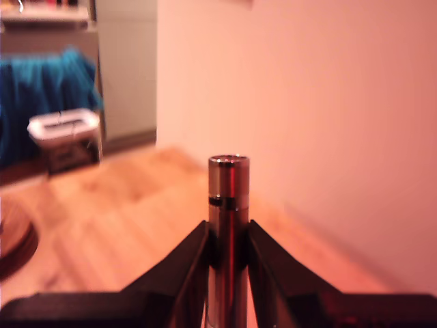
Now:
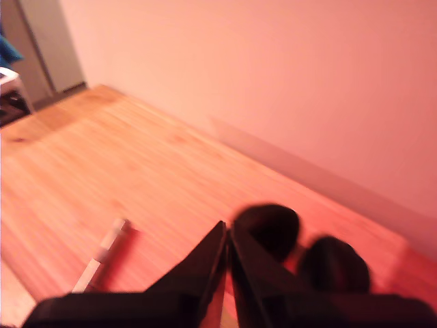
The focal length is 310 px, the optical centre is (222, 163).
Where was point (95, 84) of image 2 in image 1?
[167, 143]
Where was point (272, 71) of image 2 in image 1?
[370, 174]
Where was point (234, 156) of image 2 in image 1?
[334, 254]
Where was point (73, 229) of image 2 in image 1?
hidden
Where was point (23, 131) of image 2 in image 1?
[99, 181]
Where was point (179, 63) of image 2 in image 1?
[267, 146]
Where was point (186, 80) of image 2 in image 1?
[268, 163]
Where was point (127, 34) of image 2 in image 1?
[218, 112]
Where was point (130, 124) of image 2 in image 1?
hidden
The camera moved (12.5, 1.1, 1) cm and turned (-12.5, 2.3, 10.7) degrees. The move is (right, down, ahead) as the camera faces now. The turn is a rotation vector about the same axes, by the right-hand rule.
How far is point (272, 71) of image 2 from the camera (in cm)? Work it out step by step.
Match in image 1: (370, 174)
Lens distortion: small
Without the rotation = (370, 174) rotated by (12.5, -2.3, -10.7) degrees = (352, 79)
Parallax in x = 352 - 272 = 80 px
Pixels from centre = 352 - 222 = 130 px
Depth = (focal length * move right - pixels from centre * move ahead) / parallax = (310 * 12.5 - 130 * 1) / 80 = (3875 - 130) / 80 = 3745 / 80 = 46.8 cm
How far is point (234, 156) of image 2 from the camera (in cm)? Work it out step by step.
Match in image 1: (334, 254)
Lens distortion: small
Without the rotation = (334, 254) rotated by (12.5, -2.3, -10.7) degrees = (325, 164)
Parallax in x = 325 - 234 = 91 px
Pixels from centre = 325 - 222 = 103 px
Depth = (focal length * move right - pixels from centre * move ahead) / parallax = (310 * 12.5 - 103 * 1) / 91 = (3875 - 103) / 91 = 3772 / 91 = 41.5 cm
